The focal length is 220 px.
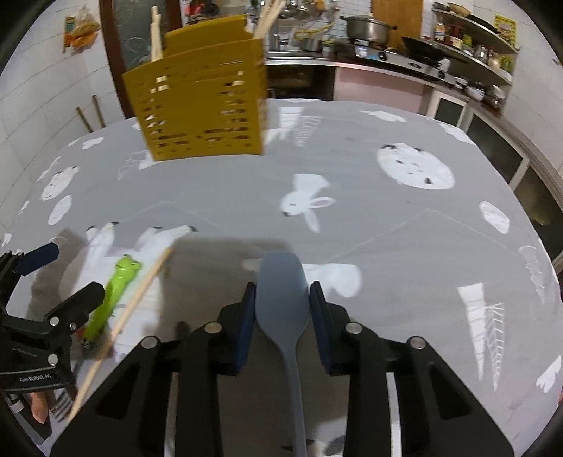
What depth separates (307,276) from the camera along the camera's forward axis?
143 millimetres

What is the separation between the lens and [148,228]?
17.0 cm

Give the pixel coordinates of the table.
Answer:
(386, 183)

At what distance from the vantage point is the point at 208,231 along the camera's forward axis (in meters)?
0.167

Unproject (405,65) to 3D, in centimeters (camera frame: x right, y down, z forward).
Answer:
(62.5, -84.3, 72.2)

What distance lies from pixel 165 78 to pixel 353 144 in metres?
0.227

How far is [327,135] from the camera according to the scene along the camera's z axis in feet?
0.823

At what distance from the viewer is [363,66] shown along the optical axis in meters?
0.709

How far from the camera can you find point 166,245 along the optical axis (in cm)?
15.8

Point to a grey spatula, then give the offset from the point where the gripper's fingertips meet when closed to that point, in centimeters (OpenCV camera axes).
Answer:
[281, 291], offset (-0.1, -0.3, -1.3)

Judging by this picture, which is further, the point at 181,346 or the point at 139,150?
the point at 139,150

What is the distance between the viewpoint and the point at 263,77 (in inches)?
7.61

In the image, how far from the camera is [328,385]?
99mm

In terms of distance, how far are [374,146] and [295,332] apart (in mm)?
234

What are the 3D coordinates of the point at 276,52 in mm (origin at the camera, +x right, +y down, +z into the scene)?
(-34, -989, 903)

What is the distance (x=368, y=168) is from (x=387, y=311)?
0.494ft

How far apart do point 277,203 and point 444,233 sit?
158mm

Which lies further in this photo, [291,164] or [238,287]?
[291,164]

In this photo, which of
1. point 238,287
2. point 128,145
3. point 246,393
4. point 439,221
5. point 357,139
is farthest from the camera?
point 128,145
